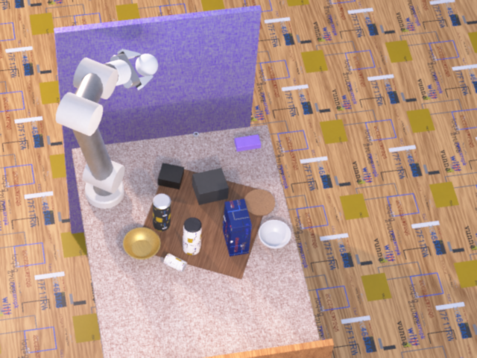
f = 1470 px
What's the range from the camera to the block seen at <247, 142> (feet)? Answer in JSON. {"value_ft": 15.0}
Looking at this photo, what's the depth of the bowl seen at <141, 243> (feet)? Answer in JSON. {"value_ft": 14.4}
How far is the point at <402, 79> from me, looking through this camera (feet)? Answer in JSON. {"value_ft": 19.4}
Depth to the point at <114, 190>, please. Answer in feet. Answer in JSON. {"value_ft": 14.4}
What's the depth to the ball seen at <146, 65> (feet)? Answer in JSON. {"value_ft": 14.3}
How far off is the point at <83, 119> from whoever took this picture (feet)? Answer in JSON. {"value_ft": 12.9}
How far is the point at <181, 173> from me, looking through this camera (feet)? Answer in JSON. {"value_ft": 14.7}
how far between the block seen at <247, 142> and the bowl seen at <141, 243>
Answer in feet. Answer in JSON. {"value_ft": 1.6}
